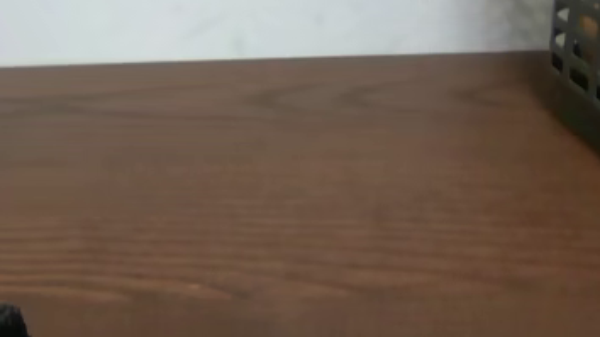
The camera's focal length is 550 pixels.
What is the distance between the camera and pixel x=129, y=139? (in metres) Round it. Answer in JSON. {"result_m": 0.47}
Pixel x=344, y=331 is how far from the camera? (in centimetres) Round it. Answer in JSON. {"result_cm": 30}
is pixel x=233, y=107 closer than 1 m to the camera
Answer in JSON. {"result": true}
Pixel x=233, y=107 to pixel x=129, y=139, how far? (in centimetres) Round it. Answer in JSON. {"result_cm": 10}
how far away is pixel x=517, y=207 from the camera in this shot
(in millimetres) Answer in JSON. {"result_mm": 388}
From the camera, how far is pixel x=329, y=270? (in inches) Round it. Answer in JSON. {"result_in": 13}
